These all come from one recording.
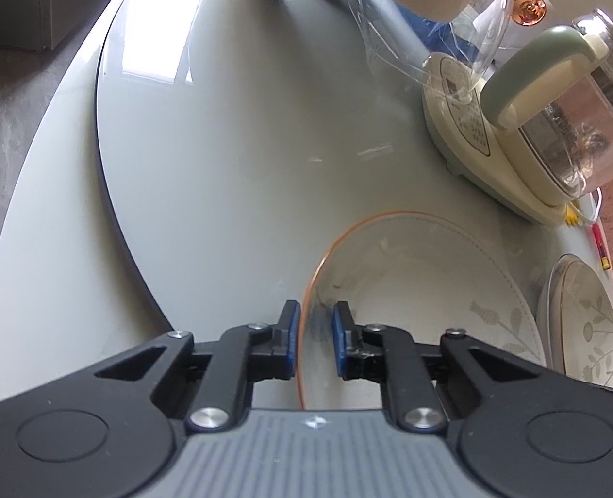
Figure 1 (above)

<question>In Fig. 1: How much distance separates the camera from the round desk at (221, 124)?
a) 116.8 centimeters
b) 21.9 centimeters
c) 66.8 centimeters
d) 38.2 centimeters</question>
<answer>b) 21.9 centimeters</answer>
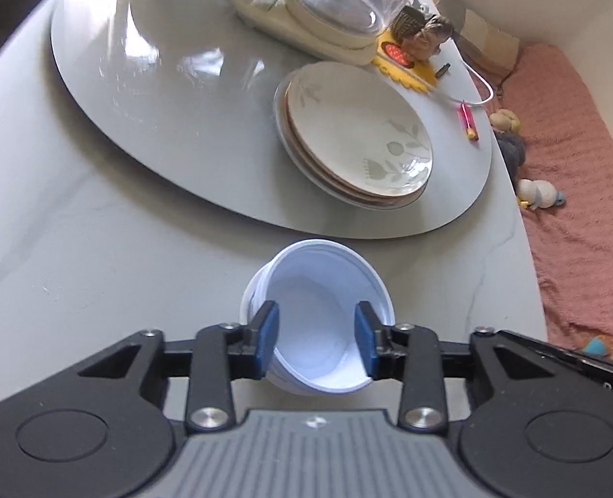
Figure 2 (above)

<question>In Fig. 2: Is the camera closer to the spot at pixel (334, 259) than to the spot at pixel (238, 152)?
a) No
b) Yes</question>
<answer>b) Yes</answer>
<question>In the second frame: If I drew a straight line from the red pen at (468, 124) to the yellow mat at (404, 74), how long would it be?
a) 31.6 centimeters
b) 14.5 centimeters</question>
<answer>b) 14.5 centimeters</answer>
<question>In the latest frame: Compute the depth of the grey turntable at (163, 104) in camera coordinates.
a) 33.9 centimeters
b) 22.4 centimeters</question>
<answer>a) 33.9 centimeters</answer>
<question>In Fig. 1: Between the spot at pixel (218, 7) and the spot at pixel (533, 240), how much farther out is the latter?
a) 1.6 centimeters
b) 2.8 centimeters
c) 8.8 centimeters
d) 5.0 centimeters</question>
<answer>c) 8.8 centimeters</answer>
